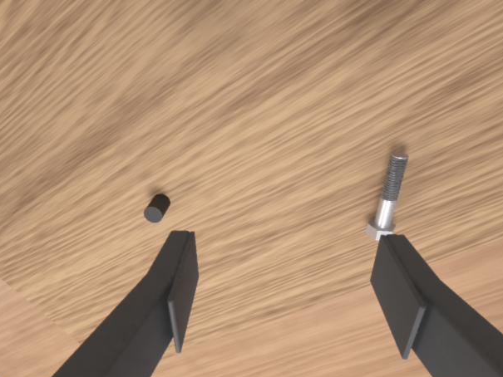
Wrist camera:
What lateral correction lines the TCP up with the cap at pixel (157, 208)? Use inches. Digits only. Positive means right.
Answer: -3.4
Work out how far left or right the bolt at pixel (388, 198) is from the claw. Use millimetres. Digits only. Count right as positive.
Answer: 84
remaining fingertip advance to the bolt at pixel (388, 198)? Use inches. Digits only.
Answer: 4.7
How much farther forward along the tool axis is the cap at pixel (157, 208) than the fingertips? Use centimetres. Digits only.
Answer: 12.3
